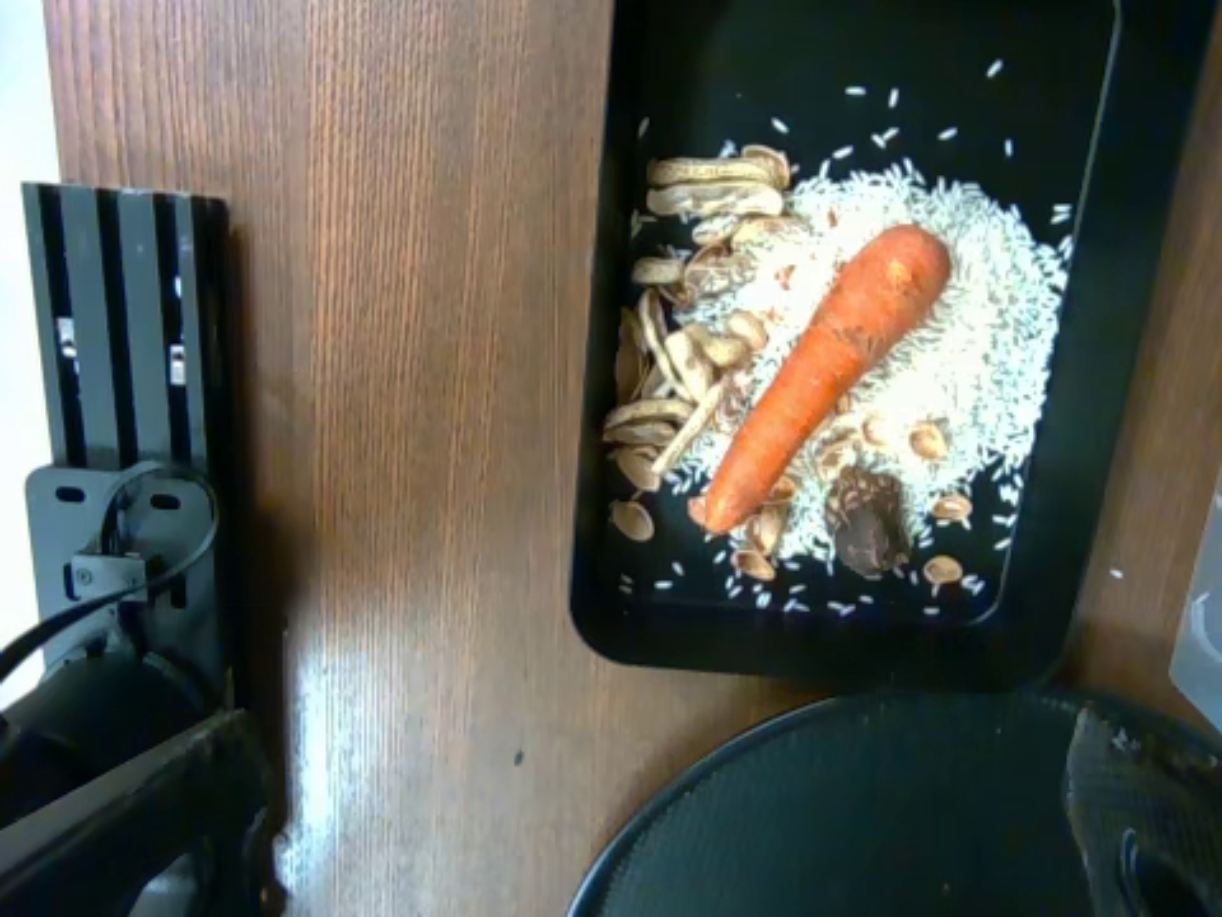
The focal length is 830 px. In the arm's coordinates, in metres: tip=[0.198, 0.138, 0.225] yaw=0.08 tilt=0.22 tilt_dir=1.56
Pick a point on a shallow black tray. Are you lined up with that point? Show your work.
Shallow black tray: pixel (619, 383)
Where the gripper would land: (661, 408)
Gap right in the picture ≈ -0.017 m
Gap up in the picture ≈ 0.009 m
Picture right, in the arm's axes = (cos(yaw), sin(yaw)) = (cos(0.08), sin(0.08)) = (0.997, 0.080)
Picture up, in the arm's axes = (-sin(yaw), cos(yaw)) = (-0.080, 0.997)
Move = gap right × picture right + gap up × picture up = -0.017 × (0.997, 0.080) + 0.009 × (-0.080, 0.997) = (-0.018, 0.008) m
Target = tip + move = (0.198, 0.138) + (-0.018, 0.008) = (0.180, 0.146) m
Length of the move = √((-0.018)² + 0.008²) = 0.01970 m
Lined up (within 0.02 m)? 0.01970 < 0.02, so yes
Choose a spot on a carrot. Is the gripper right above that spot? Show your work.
Carrot: pixel (826, 370)
Where the gripper would land: (661, 408)
Gap right in the picture ≈ 0.058 m
Gap up in the picture ≈ 0.018 m
Picture right, in the arm's axes = (cos(yaw), sin(yaw)) = (cos(0.08), sin(0.08)) = (0.997, 0.080)
Picture up, in the arm's axes = (-sin(yaw), cos(yaw)) = (-0.080, 0.997)
Move = gap right × picture right + gap up × picture up = 0.058 × (0.997, 0.080) + 0.018 × (-0.080, 0.997) = (0.056, 0.023) m
Target = tip + move = (0.198, 0.138) + (0.056, 0.023) = (0.254, 0.161) m
Length of the move = √(0.056² + 0.023²) = 0.061 m
Lined up (within 0.02 m)? 0.061 ≥ 0.02, so no
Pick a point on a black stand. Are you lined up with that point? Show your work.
Black stand: pixel (113, 436)
Where the gripper would land: (661, 408)
Gap right in the picture ≈ -0.206 m
Gap up in the picture ≈ -0.010 m
Picture right, in the arm's axes = (cos(yaw), sin(yaw)) = (cos(0.08), sin(0.08)) = (0.997, 0.080)
Picture up, in the arm's axes = (-sin(yaw), cos(yaw)) = (-0.080, 0.997)
Move = gap right × picture right + gap up × picture up = -0.206 × (0.997, 0.080) + (-0.010) × (-0.080, 0.997) = (-0.205, -0.026) m
Target = tip + move = (0.198, 0.138) + (-0.205, -0.026) = (-0.007, 0.112) m
Length of the move = √((-0.205)² + (-0.026)²) = 0.207 m
Lined up (within 0.02 m)? 0.207 ≥ 0.02, so no
